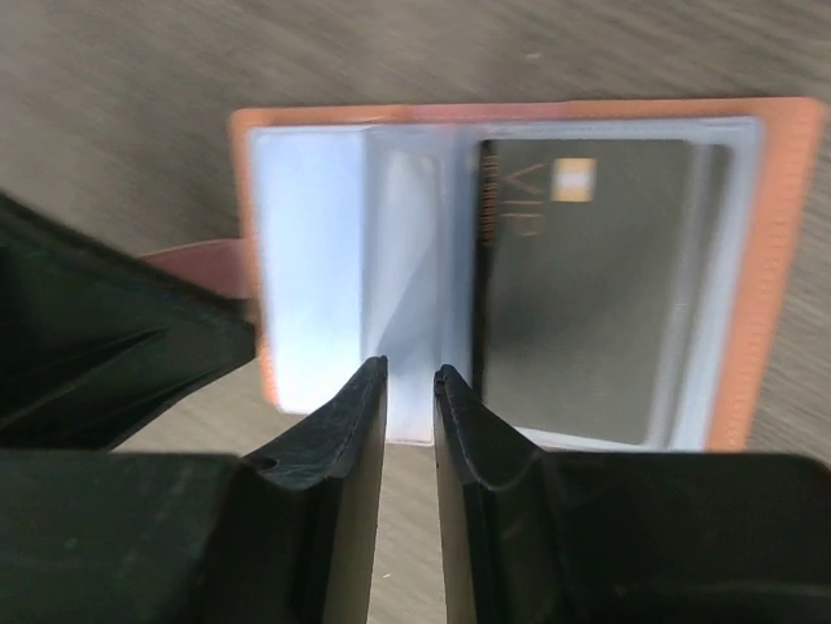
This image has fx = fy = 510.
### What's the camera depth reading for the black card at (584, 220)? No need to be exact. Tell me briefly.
Relative to the camera, the black card at (584, 220) sits at a depth of 133 mm.

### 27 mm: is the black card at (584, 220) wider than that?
Yes.

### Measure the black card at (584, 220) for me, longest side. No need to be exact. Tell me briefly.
The estimated length of the black card at (584, 220) is 84 mm.

